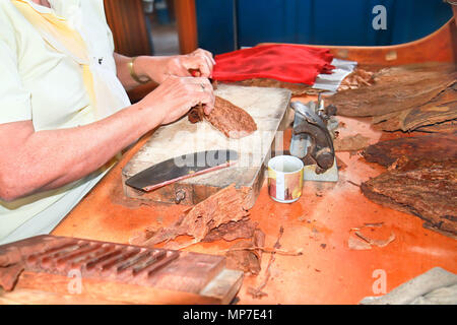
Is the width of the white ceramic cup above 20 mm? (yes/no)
yes
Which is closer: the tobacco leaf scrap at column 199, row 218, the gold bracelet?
the tobacco leaf scrap
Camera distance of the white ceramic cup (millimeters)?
~860 mm
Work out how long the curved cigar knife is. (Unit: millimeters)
~169 mm
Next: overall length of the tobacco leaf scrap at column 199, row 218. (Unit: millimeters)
~164 mm
